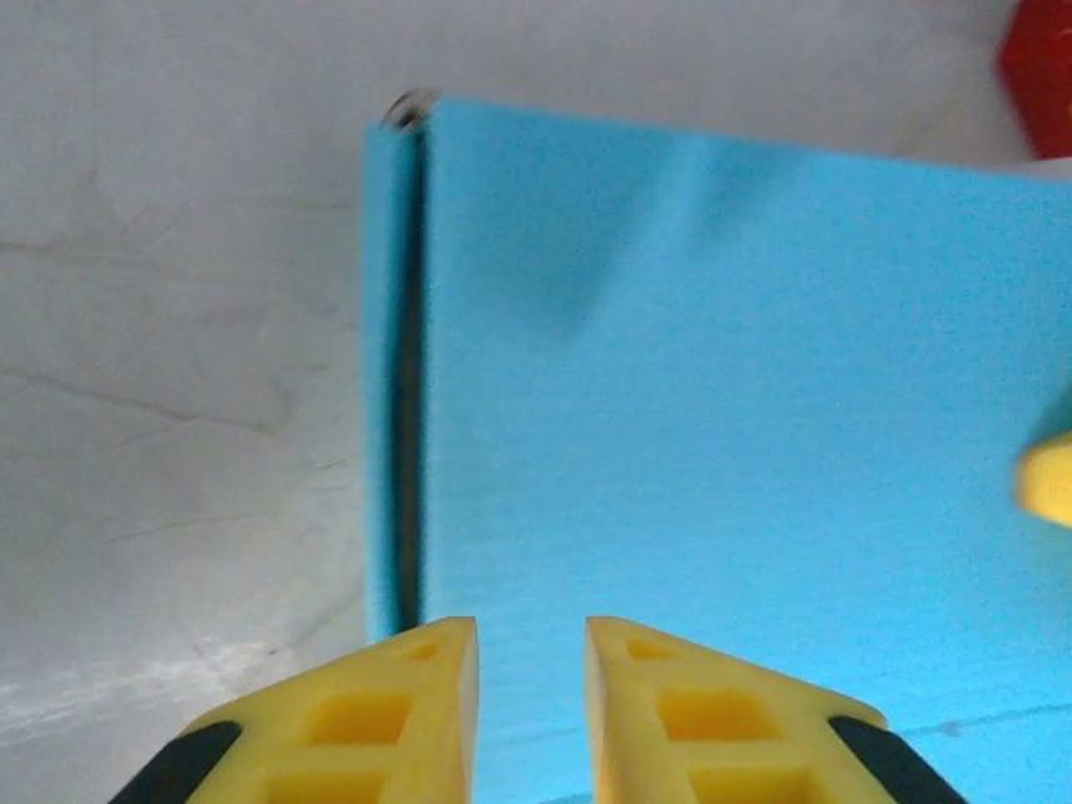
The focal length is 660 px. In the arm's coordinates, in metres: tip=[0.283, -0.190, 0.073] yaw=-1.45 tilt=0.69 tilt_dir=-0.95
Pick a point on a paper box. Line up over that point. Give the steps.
Paper box: pixel (722, 384)
Going straight down, the gripper lands at: (378, 545)
Error right in the image ≈ 0.045 m
Error up in the image ≈ 0.035 m
Image right, in the arm's axes = (cos(yaw), sin(yaw)) = (cos(-1.45), sin(-1.45)) = (0.121, -0.993)
Image up, in the arm's axes = (-sin(yaw), cos(yaw)) = (0.993, 0.121)
Move = error right * image right + error up * image up = 0.045 * (0.121, -0.993) + 0.035 * (0.993, 0.121) = (0.040, -0.040) m
Target = tip + move = (0.283, -0.190) + (0.040, -0.040) = (0.323, -0.230) m
Length of the move = sqrt(0.040^2 + (-0.040)^2) = 0.057 m
Lined up to begin with (within 0.02 m)? 0.057 >= 0.02, so no
